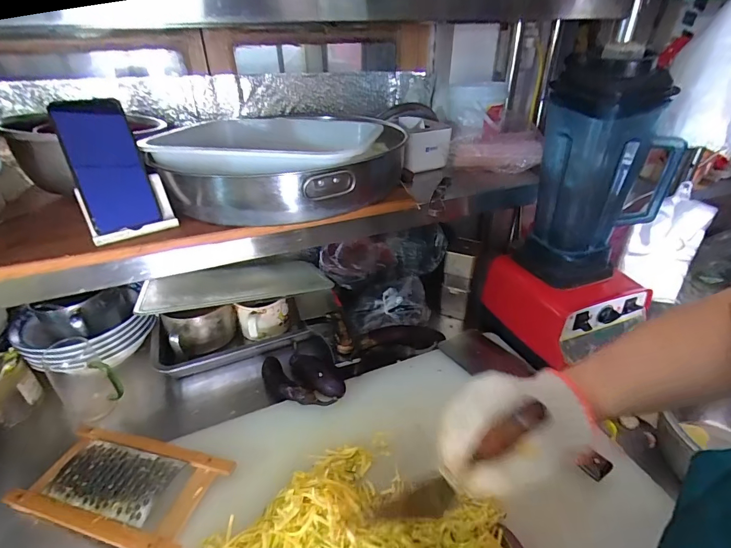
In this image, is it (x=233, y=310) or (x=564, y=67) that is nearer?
(x=233, y=310)

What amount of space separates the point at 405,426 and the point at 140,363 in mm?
523

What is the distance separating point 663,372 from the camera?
0.342 m

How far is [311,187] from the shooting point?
1.598ft

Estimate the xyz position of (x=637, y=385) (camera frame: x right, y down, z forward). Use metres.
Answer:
(0.243, 0.100, 0.342)

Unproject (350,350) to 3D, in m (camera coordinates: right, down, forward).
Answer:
(-0.026, 0.133, 0.661)

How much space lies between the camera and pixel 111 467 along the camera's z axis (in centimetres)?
52.3

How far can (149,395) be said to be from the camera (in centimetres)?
71.9

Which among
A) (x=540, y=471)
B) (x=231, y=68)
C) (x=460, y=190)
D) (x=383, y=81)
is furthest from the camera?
(x=383, y=81)

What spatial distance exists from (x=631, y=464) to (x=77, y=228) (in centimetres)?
79.1

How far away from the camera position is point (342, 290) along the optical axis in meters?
0.822

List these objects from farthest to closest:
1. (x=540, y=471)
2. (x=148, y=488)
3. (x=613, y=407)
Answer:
(x=148, y=488), (x=613, y=407), (x=540, y=471)

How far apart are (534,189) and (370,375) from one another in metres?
0.458

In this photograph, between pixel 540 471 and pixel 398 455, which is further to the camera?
pixel 398 455

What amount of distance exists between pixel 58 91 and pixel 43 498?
665 millimetres

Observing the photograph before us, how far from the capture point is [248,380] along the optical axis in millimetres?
733

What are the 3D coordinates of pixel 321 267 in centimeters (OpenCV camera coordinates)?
(-10.3, -1.5, 90.1)

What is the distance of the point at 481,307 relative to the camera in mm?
782

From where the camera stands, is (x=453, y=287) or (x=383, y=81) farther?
(x=383, y=81)

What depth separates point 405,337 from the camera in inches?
28.66

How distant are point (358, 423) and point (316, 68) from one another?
0.748 m

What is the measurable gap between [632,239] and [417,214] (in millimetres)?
417

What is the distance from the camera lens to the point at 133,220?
1.647 feet
